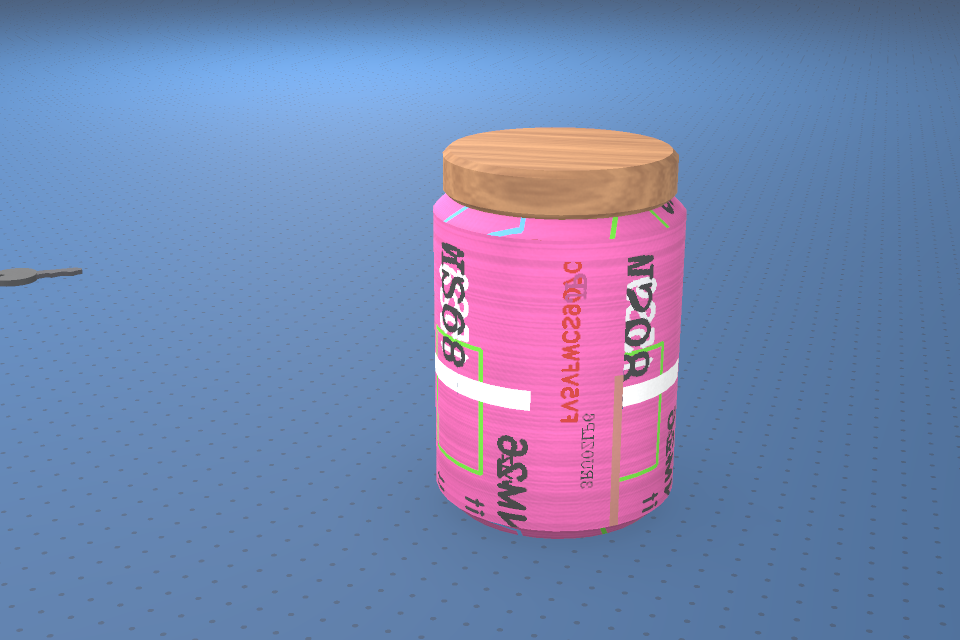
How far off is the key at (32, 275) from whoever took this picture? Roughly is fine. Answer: about 686 mm
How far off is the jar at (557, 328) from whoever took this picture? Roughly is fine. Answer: about 385 mm
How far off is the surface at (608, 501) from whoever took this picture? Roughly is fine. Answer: about 407 mm
